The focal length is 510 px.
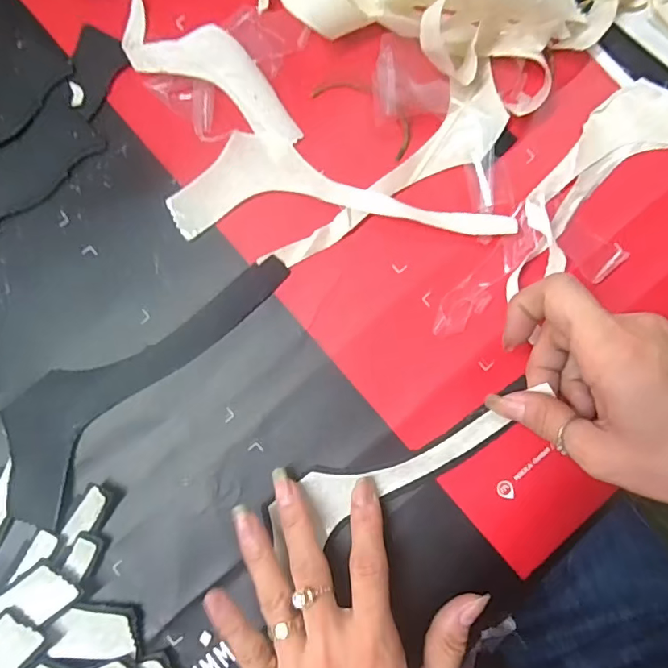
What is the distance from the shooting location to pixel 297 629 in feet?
0.756

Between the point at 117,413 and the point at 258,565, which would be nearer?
the point at 258,565

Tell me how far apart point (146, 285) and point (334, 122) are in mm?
138

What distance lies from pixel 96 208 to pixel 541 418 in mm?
266

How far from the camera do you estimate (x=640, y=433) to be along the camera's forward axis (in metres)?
0.191

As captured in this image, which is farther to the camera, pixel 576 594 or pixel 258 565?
pixel 576 594

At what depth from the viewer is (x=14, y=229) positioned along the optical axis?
0.999ft

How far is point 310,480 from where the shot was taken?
26.5 cm

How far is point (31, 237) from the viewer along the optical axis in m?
0.302

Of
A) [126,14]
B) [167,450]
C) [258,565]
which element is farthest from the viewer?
[126,14]

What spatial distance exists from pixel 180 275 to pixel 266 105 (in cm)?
10.5

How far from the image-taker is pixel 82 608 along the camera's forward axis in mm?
264

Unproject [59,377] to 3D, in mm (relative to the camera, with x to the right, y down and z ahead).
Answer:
(-148, 25, 287)

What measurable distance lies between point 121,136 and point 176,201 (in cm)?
5.6

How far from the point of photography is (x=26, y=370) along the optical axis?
29.3 centimetres

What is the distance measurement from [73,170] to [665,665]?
0.497 meters

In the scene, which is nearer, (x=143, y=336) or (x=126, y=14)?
(x=143, y=336)

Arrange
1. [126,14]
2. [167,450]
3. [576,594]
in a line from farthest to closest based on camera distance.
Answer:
[576,594]
[126,14]
[167,450]

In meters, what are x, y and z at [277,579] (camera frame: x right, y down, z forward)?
(-0.027, 0.117, 0.237)

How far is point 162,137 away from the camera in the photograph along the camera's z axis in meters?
0.300

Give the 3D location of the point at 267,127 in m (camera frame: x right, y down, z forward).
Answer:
(-0.035, -0.112, 0.292)

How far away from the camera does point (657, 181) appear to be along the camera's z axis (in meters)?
0.273
